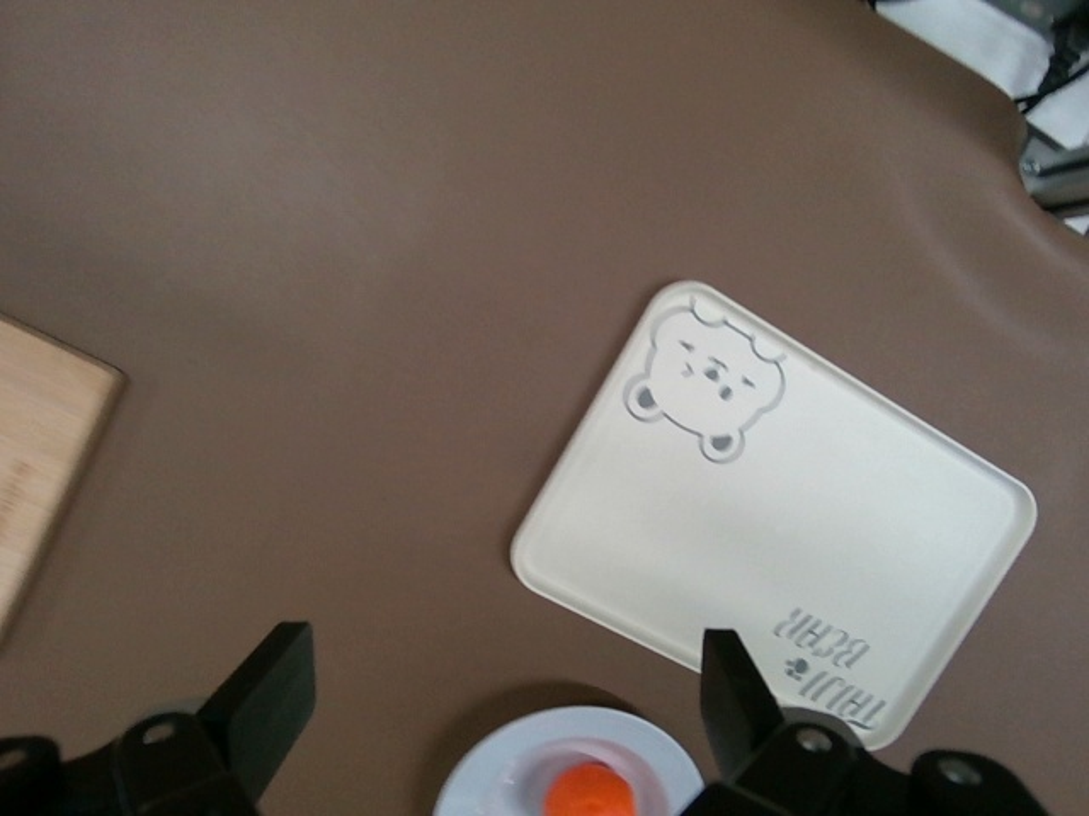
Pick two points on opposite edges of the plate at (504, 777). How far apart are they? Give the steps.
True size ≈ 18.7 cm
Edge pixels: (460, 761), (693, 761)
Size in the image = 693 - 460 = 233 px
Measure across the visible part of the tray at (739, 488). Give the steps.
True size ≈ 26.7 cm
Edge pixels: (691, 667), (862, 382)
Size in the image = √((862 - 691)² + (667 - 382)²) = 332 px
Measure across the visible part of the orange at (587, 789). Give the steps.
True size ≈ 6.3 cm
Edge pixels: (550, 789), (630, 789)
Size in the image = 630 - 550 = 80 px
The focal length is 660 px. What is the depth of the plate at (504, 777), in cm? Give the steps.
Distance from the camera = focal length × true size / size in the image = 660 × 18.7 / 233 = 53.0 cm
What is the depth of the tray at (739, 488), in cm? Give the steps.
Distance from the camera = focal length × true size / size in the image = 660 × 26.7 / 332 = 53.1 cm
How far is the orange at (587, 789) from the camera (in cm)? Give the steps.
Distance from the camera = focal length × true size / size in the image = 660 × 6.3 / 80 = 52.0 cm
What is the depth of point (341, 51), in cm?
44.7
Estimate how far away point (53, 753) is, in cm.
10.4
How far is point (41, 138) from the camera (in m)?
0.44
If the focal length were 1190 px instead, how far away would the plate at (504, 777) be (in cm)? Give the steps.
Distance from the camera = focal length × true size / size in the image = 1190 × 18.7 / 233 = 95.5 cm
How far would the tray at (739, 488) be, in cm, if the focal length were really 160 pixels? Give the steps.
Distance from the camera = focal length × true size / size in the image = 160 × 26.7 / 332 = 12.9 cm
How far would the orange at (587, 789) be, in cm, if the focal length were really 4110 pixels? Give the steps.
Distance from the camera = focal length × true size / size in the image = 4110 × 6.3 / 80 = 323.7 cm
